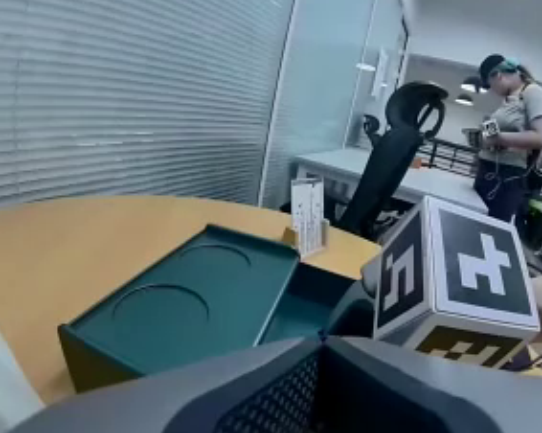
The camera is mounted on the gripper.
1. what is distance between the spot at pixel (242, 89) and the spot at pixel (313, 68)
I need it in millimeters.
633mm
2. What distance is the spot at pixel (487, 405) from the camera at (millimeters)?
50mm
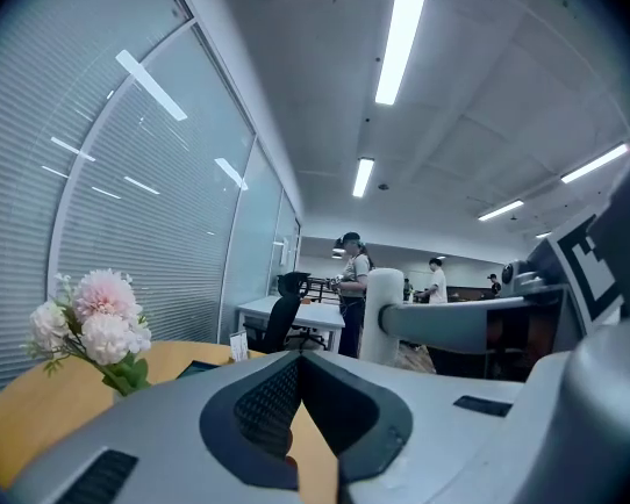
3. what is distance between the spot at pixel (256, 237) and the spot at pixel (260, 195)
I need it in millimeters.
510mm
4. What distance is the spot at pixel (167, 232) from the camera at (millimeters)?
767mm
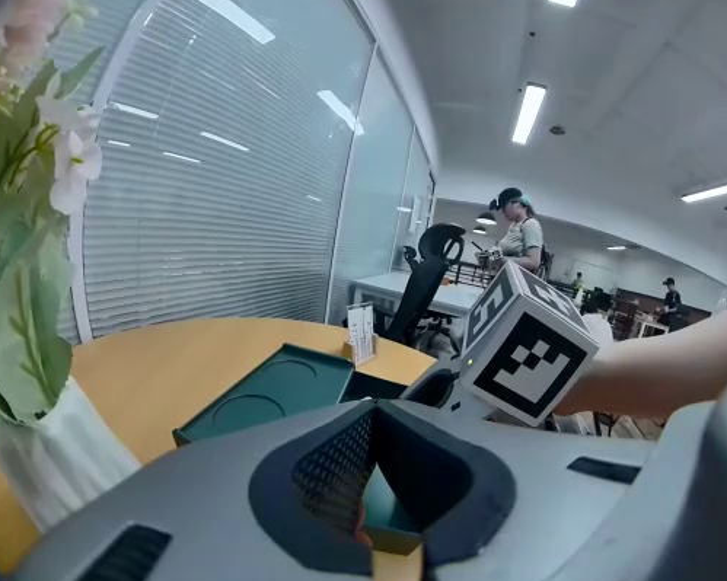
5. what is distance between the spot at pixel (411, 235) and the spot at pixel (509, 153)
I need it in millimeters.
2737mm
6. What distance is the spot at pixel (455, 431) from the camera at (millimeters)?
68mm
